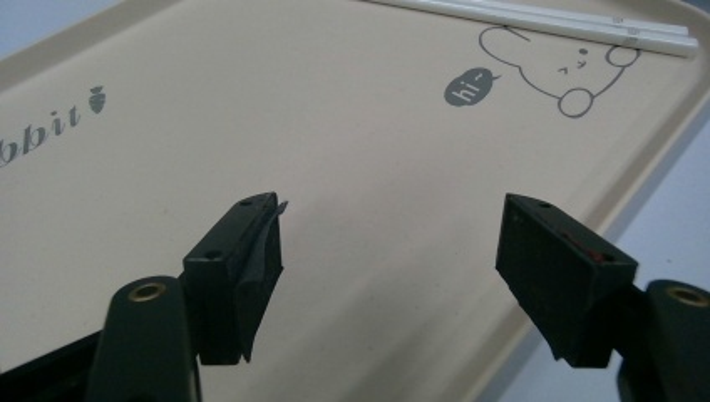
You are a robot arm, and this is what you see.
Work out how far the point at (198, 319) is from the camera's viewpoint. [millimetres] Answer in JSON.
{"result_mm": 70}
Check: the point at (113, 151) nearer than 300 millimeters to camera? Answer in JSON.
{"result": true}
Not the pixel distance, the real one: how far is the point at (198, 319) from the point at (138, 270)? [millimetres] Answer in JSON.
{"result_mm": 93}
From this vantage point, how far off is the point at (504, 386)? [millimetres] Answer in JSON.
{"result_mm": 120}
distance from camera to the point at (138, 270)? [millimetres] Answer in JSON.
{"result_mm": 143}
